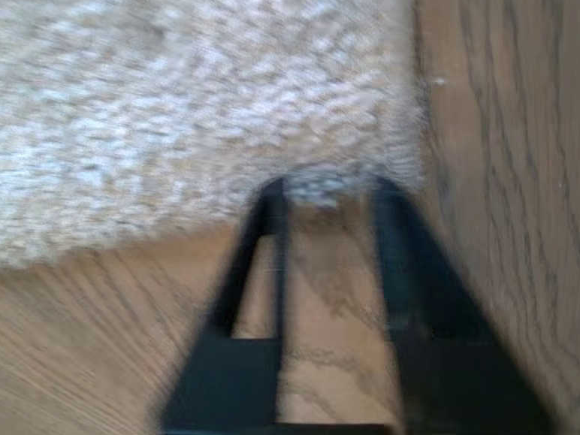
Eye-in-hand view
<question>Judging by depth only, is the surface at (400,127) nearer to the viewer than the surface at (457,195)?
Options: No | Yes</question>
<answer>Yes</answer>
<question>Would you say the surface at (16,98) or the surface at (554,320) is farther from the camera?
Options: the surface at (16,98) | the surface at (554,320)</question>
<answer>the surface at (554,320)</answer>
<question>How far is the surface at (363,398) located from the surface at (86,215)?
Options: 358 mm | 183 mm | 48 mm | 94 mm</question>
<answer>183 mm</answer>
